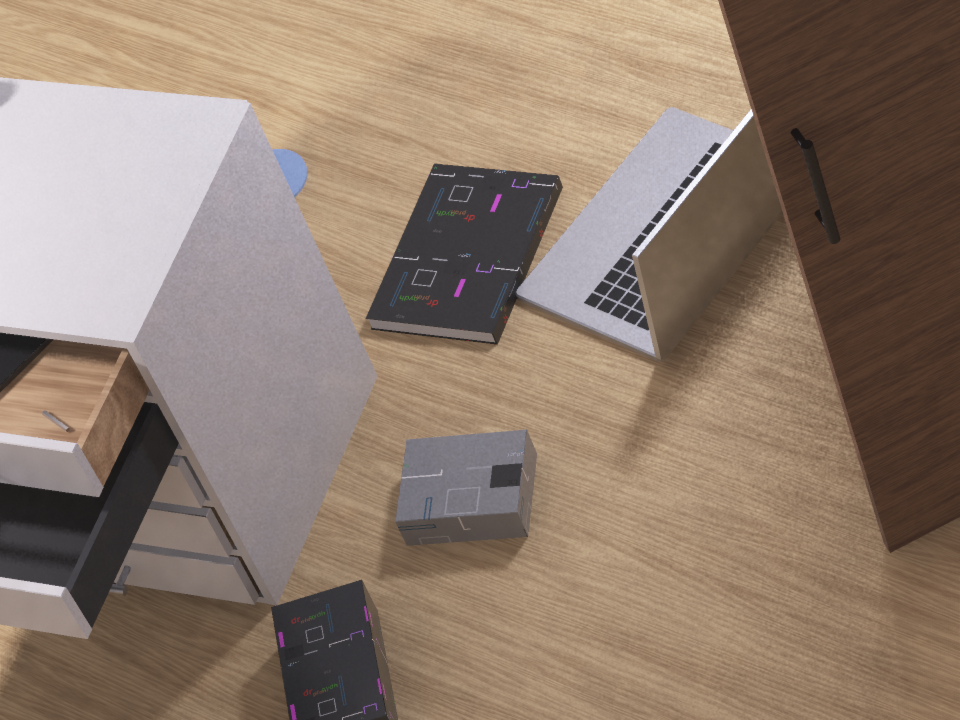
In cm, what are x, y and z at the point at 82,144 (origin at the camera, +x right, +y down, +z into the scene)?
(-41.7, -22.6, 367.3)

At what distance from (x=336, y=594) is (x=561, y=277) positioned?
1.632 feet

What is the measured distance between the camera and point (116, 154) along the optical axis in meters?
3.650

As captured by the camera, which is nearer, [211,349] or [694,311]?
[211,349]

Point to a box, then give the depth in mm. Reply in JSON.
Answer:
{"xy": [466, 488], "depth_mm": 3801}

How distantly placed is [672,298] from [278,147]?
651 mm

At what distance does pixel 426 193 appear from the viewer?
4.124m

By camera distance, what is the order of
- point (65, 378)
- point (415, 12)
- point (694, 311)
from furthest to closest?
point (415, 12), point (694, 311), point (65, 378)

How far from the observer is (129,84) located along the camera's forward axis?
440.6 cm

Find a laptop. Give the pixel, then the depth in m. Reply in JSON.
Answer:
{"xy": [676, 248], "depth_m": 3.800}

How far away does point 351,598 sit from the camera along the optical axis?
3.730 m

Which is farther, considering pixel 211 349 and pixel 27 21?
pixel 27 21

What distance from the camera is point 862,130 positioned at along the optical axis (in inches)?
126.12

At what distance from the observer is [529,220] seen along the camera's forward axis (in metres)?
4.054

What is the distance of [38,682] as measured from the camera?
385.2 cm

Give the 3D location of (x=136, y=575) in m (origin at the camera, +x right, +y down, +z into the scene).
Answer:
(-0.379, 0.238, 3.861)

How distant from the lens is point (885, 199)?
328.0 cm

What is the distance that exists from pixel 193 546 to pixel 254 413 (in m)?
0.161

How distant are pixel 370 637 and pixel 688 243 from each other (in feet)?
1.827
